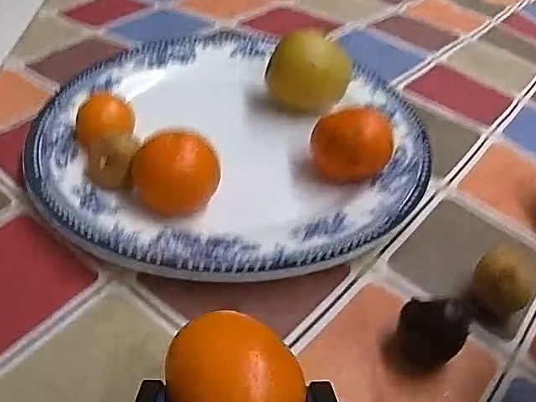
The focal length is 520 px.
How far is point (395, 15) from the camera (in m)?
0.422
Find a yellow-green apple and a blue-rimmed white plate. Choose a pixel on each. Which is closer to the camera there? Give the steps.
Yellow-green apple: at (308, 69), depth ≈ 26.9 cm
Blue-rimmed white plate: at (326, 231), depth ≈ 22.2 cm
Depths: 22.2 < 26.9
Closer: blue-rimmed white plate
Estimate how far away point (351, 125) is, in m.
0.235
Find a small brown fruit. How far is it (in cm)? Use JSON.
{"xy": [109, 158], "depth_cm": 23.6}
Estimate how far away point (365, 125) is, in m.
0.235
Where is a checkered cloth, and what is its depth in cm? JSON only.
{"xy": [39, 283], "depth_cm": 21.5}
